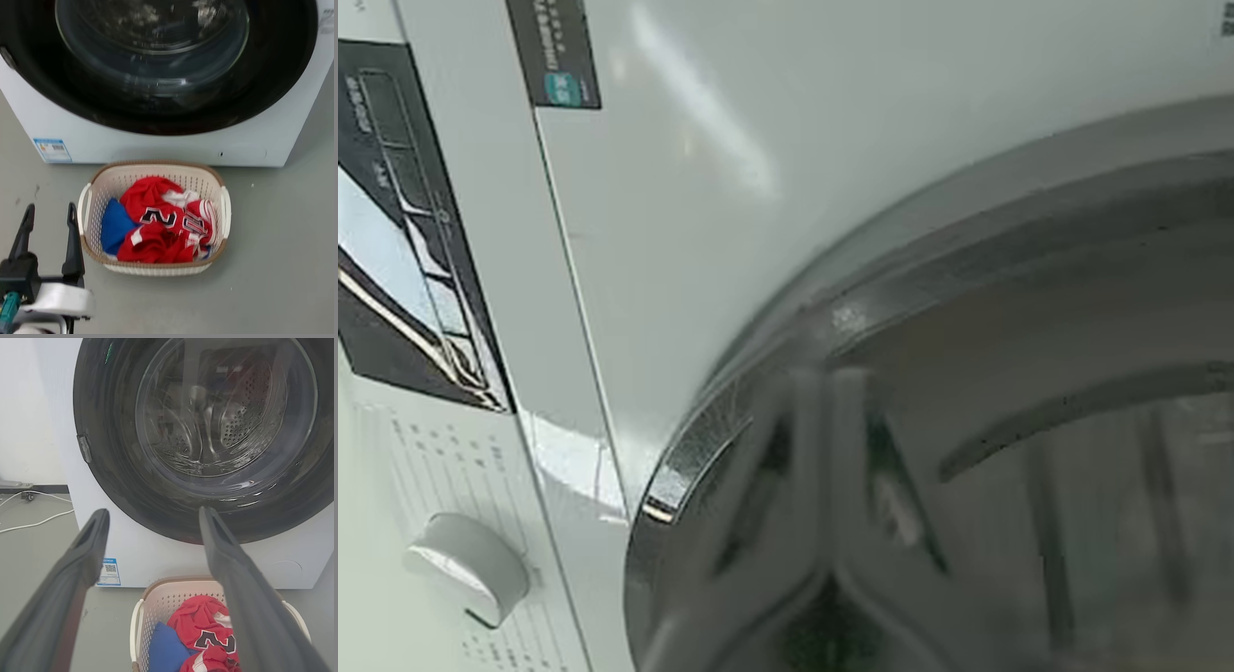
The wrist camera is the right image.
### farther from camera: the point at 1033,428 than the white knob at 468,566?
no

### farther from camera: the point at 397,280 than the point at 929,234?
yes

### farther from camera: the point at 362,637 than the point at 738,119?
yes

